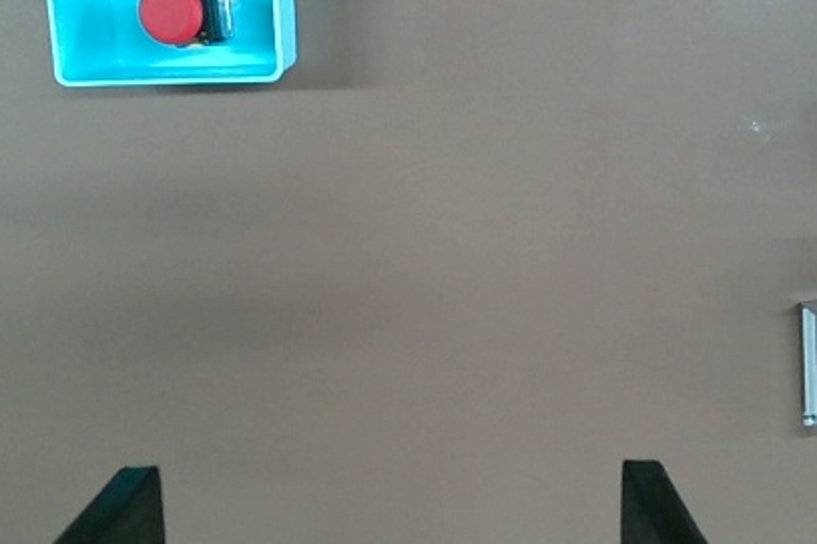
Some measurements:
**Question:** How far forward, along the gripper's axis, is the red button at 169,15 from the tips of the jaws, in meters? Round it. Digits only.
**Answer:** 0.32

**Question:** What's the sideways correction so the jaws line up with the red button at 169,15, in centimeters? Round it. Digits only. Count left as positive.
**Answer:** 16

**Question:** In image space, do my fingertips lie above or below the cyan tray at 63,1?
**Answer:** below

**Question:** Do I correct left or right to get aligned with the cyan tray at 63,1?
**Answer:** left

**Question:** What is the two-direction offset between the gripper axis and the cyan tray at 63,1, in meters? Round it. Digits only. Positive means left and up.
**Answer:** [0.23, 0.15]

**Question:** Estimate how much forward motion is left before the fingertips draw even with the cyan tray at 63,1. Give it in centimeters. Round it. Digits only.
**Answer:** 34

